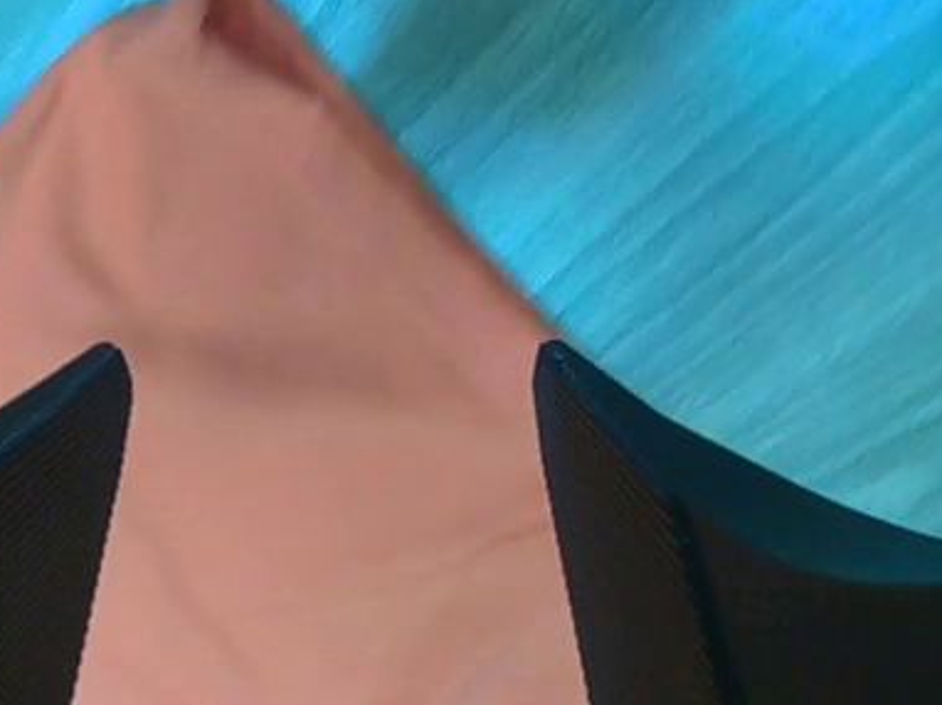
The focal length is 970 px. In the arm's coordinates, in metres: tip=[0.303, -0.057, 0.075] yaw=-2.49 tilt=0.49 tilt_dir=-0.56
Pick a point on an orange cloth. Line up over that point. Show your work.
Orange cloth: pixel (334, 627)
Spot straight below the gripper: (388, 218)
Error right in the image ≈ -0.015 m
Error up in the image ≈ -0.120 m
Image right, in the arm's axes = (cos(yaw), sin(yaw)) = (cos(-2.49), sin(-2.49)) = (-0.795, -0.606)
Image up, in the arm's axes = (-sin(yaw), cos(yaw)) = (0.606, -0.795)
Move = error right × image right + error up × image up = -0.015 × (-0.795, -0.606) + (-0.120) × (0.606, -0.795) = (-0.061, 0.104) m
Goal = tip + move = (0.303, -0.057) + (-0.061, 0.104) = (0.242, 0.047) m
Distance to move = √((-0.061)² + 0.104²) = 0.121 m
Lined up before the move (within 0.02 m)? 0.121 ≥ 0.02, so no
